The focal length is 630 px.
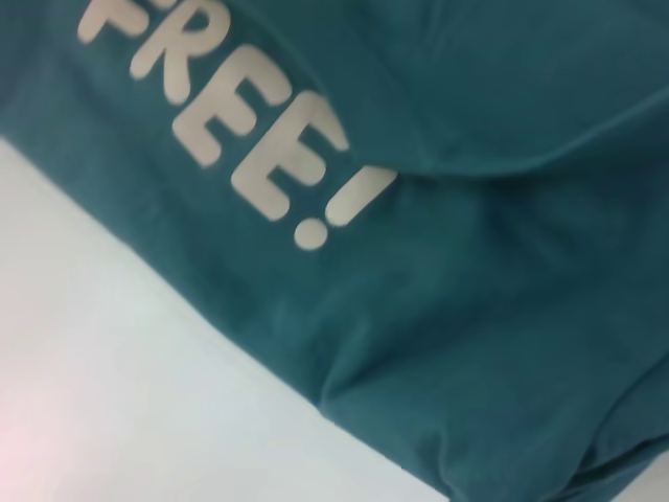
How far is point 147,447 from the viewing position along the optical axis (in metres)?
0.278

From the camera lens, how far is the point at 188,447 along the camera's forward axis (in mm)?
273

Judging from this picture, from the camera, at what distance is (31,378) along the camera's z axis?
0.300m

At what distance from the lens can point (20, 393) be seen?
300 millimetres

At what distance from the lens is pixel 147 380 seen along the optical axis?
0.284 meters

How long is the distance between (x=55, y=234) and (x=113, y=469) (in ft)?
0.381

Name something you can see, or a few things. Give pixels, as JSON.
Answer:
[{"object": "lettering", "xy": [239, 124]}]

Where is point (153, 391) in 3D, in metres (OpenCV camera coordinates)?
(-0.083, 0.062, 0.282)

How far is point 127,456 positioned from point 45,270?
0.099 meters

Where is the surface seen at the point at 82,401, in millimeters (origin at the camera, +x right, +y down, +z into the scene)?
(-118, 68, 291)

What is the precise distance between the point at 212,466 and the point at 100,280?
102 mm

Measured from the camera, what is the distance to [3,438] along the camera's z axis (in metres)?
0.298

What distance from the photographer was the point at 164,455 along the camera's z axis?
27.5 cm

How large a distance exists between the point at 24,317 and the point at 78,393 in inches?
1.96

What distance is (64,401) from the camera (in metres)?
0.293
